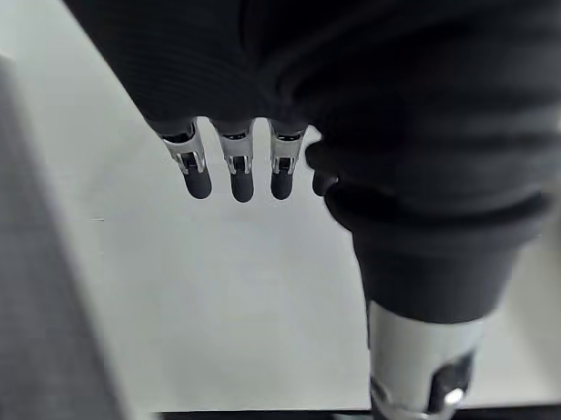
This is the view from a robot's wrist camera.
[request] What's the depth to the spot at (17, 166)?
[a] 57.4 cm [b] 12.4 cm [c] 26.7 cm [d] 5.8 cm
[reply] a
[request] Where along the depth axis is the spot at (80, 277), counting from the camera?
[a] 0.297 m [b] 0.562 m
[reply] b
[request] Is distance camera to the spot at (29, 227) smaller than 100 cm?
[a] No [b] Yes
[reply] b
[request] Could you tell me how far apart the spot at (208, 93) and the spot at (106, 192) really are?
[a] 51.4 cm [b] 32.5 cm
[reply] a
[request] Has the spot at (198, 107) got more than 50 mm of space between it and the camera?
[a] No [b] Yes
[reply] b
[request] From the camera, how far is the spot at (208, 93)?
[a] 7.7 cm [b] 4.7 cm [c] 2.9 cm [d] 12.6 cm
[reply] a
